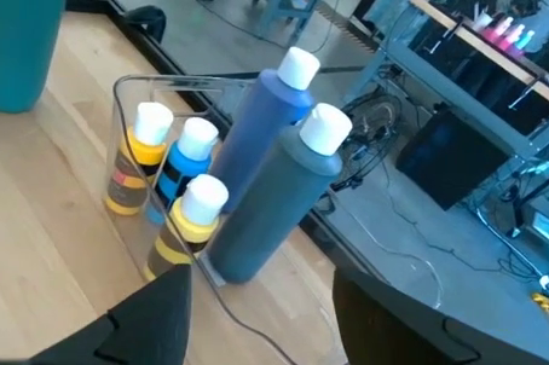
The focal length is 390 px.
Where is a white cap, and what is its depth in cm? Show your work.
Location: (327, 125)
Endpoints: (311, 147), (339, 109)
Span in pixels = √((339 − 311)² + (147 − 109)²) = 47 px
True span ≈ 3.1 cm
Depth = focal length × true span ÷ span in pixels = 390 × 3.1 ÷ 47 = 25.7 cm
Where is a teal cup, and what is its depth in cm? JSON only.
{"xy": [7, 28], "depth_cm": 30.4}
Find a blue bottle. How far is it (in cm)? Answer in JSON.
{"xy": [188, 162], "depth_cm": 30.2}
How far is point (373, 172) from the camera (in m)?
2.461
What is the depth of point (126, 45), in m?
0.542
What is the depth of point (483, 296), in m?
2.038
